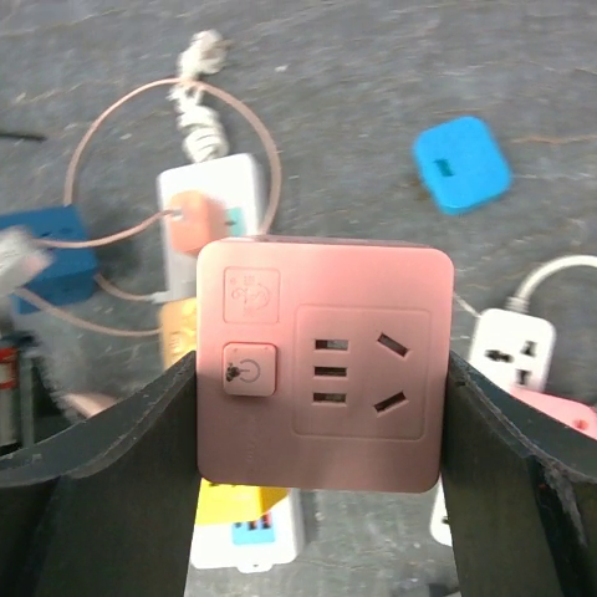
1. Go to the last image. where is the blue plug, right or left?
right
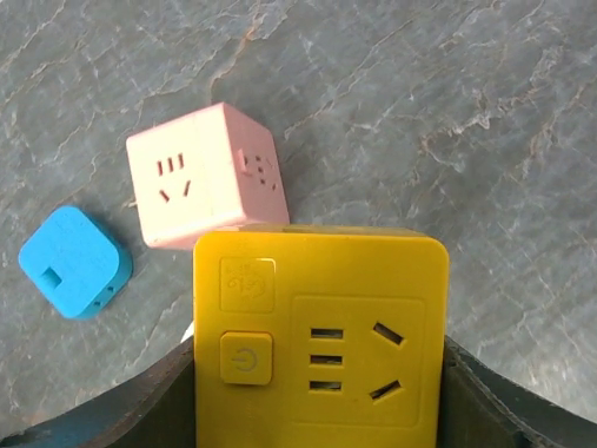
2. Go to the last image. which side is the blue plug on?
left
